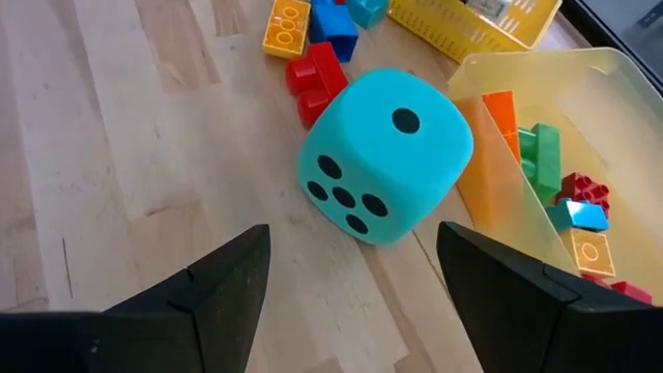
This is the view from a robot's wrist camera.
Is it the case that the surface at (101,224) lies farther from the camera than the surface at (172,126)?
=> no
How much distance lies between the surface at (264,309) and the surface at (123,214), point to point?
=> 4.1 in
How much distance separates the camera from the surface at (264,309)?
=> 8.0 in
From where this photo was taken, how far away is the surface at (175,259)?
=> 8.0 in
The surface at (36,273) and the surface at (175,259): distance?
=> 2.8 in
